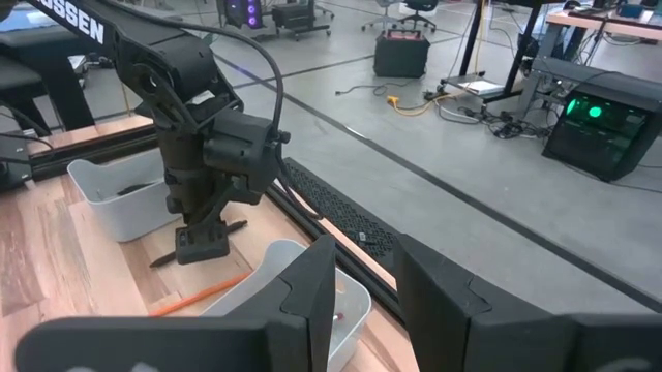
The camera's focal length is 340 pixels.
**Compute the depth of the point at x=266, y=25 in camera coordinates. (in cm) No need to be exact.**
473

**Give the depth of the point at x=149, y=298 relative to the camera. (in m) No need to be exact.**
0.41

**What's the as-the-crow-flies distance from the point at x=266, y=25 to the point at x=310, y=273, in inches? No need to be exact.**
208

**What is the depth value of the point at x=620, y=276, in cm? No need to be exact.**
154

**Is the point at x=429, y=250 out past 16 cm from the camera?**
no

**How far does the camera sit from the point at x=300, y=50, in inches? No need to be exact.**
169

